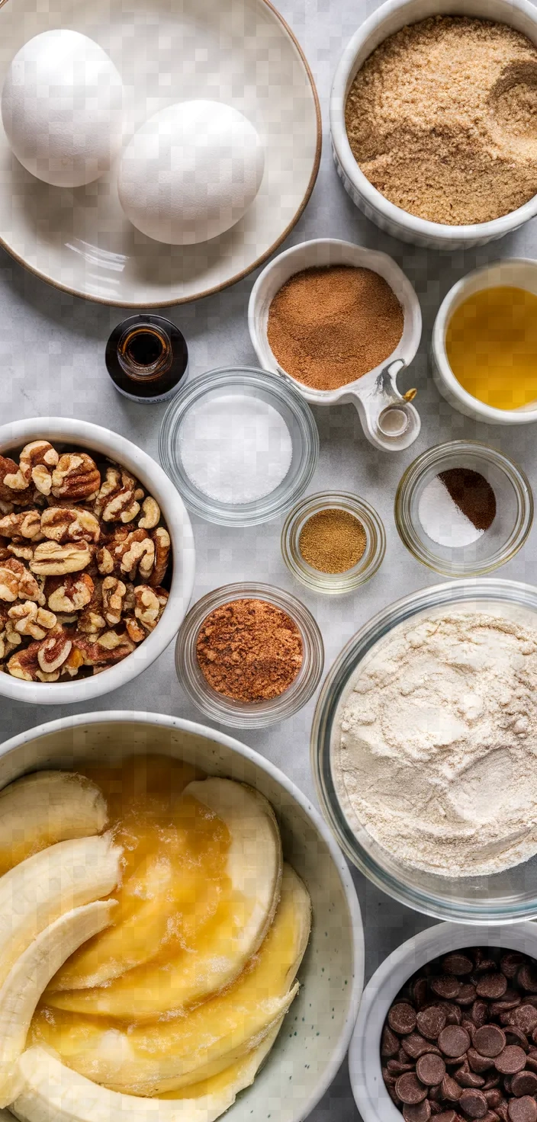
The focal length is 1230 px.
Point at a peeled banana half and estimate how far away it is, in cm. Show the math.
Location: (202, 1024)
Endpoints: (85, 1076), (308, 937)
Span in the image = √((308 - 85)² + (1076 - 937)²) = 263 px
True span ≈ 9.1 cm
Depth = focal length · true span / span in the image = 1230 · 9.1 / 263 = 42.6 cm
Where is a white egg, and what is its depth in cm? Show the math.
Location: (190, 171)
Endpoints: (133, 225), (246, 119)
Span in the image = √((246 - 133)² + (225 - 119)²) = 155 px
True span ≈ 5.6 cm
Depth = focal length · true span / span in the image = 1230 · 5.6 / 155 = 44.4 cm
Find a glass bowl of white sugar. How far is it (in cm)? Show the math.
Location: (239, 446)
Endpoints: (196, 378), (282, 513)
Span in the image = √((282 - 196)² + (513 - 378)²) = 160 px
True span ≈ 6.2 cm
Depth = focal length · true span / span in the image = 1230 · 6.2 / 160 = 47.7 cm
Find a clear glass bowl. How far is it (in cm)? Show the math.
Location: (278, 403)
Endpoints: (228, 368), (258, 523)
Span in the image = √((258 - 228)² + (523 - 368)²) = 158 px
True span ≈ 6.1 cm
Depth = focal length · true span / span in the image = 1230 · 6.1 / 158 = 47.5 cm
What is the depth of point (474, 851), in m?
0.43
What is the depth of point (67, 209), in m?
0.47
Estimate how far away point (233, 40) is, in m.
0.46
